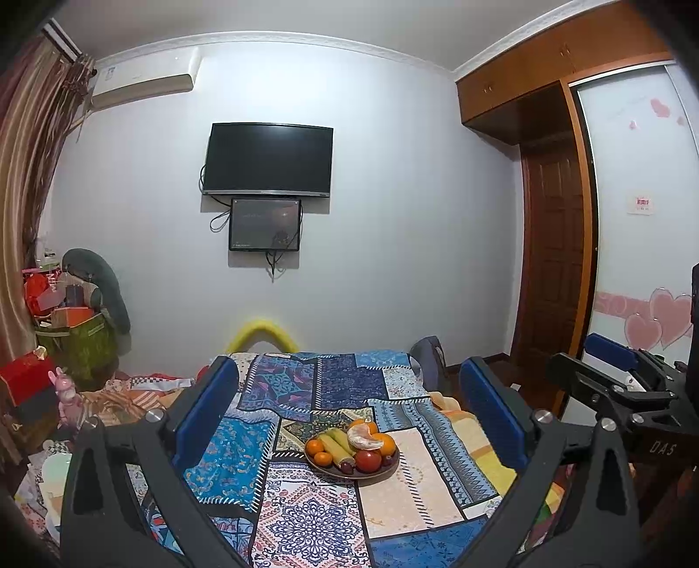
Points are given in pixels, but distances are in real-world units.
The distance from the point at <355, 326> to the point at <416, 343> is 0.5 metres.
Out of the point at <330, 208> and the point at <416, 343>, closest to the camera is the point at <330, 208>.
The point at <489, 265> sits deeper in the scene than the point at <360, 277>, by 0.3 metres.
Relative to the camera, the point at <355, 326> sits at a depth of 1.7 metres.
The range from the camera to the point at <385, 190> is 1.6 metres.
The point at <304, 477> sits 0.4 metres from the camera.
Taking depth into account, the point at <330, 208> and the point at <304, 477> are 1.4 metres apart.
